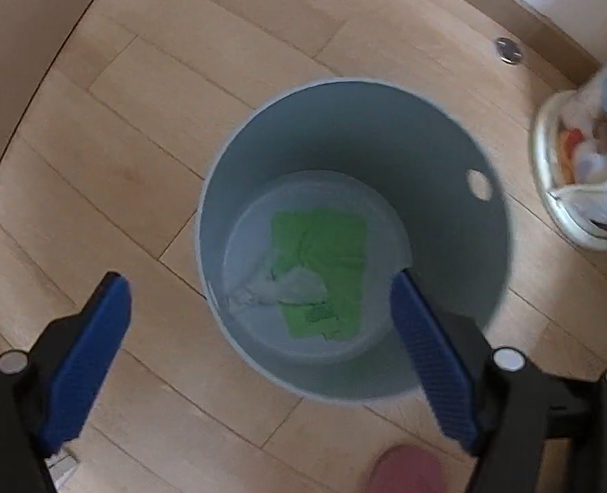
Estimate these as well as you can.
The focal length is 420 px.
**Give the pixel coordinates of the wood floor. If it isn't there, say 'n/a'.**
column 190, row 82

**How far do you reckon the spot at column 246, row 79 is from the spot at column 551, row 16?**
54.2 cm

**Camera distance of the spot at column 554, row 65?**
62.4 cm

